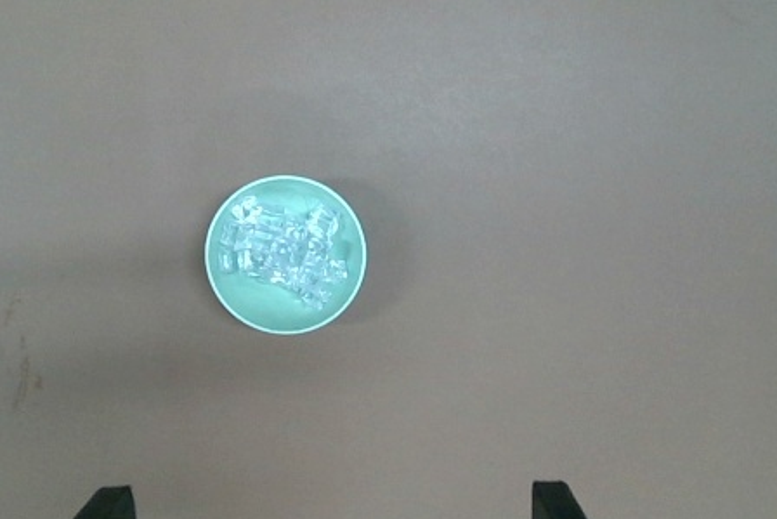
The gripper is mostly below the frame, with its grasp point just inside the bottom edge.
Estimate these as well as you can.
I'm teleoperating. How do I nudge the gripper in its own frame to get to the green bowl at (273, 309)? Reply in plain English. In the end effector's own frame, reaching the green bowl at (273, 309) takes a move of 7.8 centimetres to the left, 4.2 centimetres down and 42.7 centimetres forward.
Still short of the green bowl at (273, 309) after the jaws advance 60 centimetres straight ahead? No.
